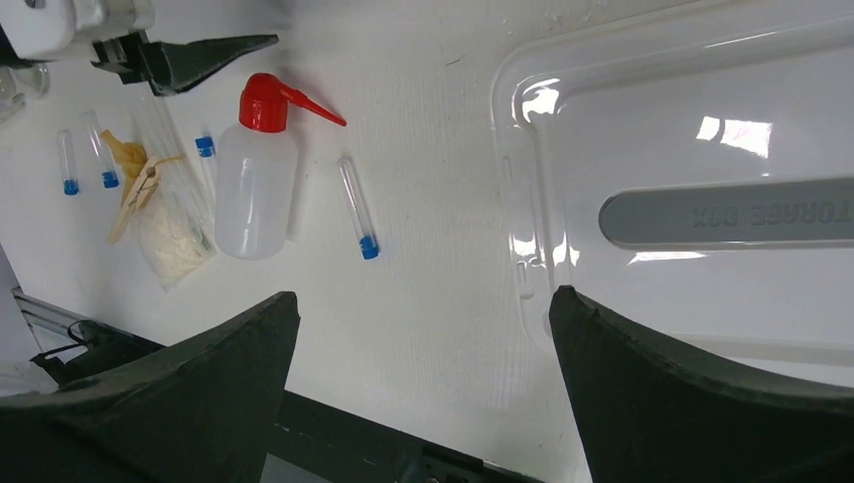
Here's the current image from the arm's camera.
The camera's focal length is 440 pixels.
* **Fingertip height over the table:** 16 cm
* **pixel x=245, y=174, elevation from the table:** 5 cm
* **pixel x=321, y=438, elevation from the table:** 0 cm
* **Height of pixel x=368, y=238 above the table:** 0 cm
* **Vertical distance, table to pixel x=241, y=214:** 5 cm
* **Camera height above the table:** 27 cm
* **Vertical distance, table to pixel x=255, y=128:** 5 cm
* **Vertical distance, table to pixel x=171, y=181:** 2 cm
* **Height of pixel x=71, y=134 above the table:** 2 cm
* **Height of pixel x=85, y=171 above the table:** 2 cm
